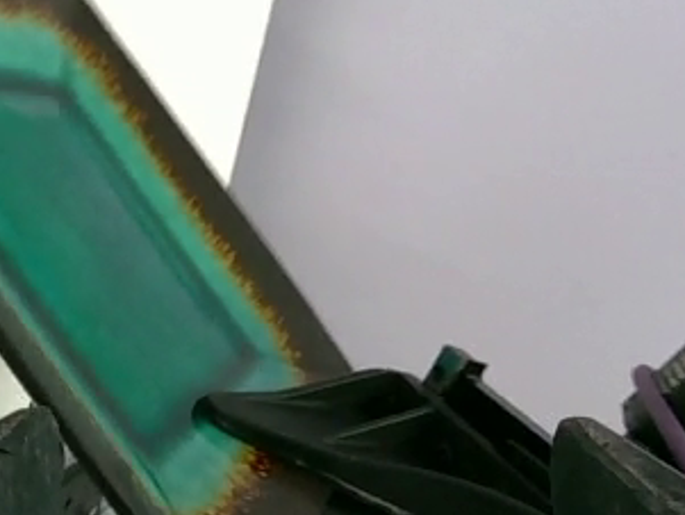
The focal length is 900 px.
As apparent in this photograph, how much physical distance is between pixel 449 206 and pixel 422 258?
0.044m

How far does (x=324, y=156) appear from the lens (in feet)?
2.232

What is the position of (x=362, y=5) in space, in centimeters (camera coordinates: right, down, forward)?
(1.5, -18.1, 66.5)

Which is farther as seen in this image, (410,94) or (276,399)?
(410,94)

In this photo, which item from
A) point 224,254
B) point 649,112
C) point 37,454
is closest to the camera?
point 37,454

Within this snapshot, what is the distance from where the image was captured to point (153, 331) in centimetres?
25.4

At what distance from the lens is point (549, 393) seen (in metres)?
0.668

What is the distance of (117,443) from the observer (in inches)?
7.85

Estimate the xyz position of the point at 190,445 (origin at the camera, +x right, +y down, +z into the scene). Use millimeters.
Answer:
(-40, 49, 230)

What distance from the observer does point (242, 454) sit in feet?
0.815

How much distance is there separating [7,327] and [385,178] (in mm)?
505

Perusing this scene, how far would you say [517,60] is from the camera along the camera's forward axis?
652mm

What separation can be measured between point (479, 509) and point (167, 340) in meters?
0.103

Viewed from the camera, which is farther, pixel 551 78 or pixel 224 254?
pixel 551 78

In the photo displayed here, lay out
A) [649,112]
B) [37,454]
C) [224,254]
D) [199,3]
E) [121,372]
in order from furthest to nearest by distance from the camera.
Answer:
[649,112], [199,3], [224,254], [121,372], [37,454]

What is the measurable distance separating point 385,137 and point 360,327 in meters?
0.144

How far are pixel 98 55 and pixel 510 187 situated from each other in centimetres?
38.8

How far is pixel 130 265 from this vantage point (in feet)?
0.871

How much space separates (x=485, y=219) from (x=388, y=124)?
101 millimetres

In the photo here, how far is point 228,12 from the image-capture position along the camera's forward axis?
0.559m

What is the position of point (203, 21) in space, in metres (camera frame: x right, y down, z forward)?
(-0.079, -0.134, 0.523)

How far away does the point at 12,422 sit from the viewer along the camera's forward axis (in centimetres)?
13.2

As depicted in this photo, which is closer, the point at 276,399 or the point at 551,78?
the point at 276,399
